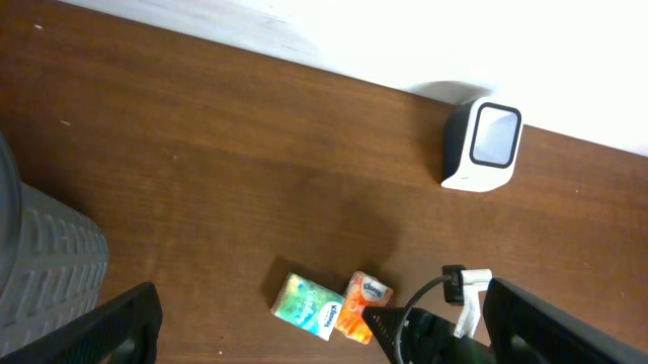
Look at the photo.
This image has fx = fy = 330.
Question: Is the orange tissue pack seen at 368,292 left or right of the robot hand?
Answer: Pretty sure it's right.

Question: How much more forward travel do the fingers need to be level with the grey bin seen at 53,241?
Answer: 110 millimeters from the fingertips.

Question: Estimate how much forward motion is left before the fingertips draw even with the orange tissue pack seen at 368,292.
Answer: Estimated 240 millimeters.

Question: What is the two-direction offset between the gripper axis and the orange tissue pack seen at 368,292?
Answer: Shift 54 millimeters to the right and 235 millimeters down.

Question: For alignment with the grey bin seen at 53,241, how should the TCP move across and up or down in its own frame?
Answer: The alignment correction needed for the grey bin seen at 53,241 in the gripper's frame is 184 millimeters to the left and 61 millimeters down.

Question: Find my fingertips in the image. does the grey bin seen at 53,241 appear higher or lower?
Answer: In the image, the grey bin seen at 53,241 appears higher than the fingertips.

